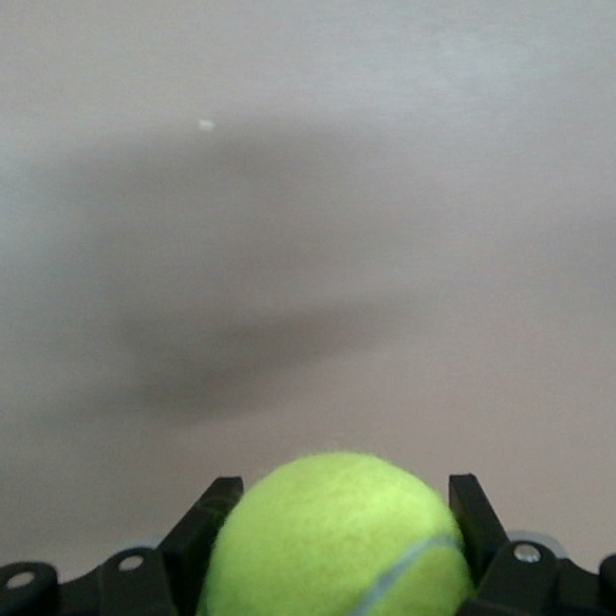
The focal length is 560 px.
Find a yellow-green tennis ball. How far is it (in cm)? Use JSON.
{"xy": [342, 543], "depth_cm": 11.1}
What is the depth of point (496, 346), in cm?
36.1
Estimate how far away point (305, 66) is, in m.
0.30
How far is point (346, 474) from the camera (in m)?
0.13
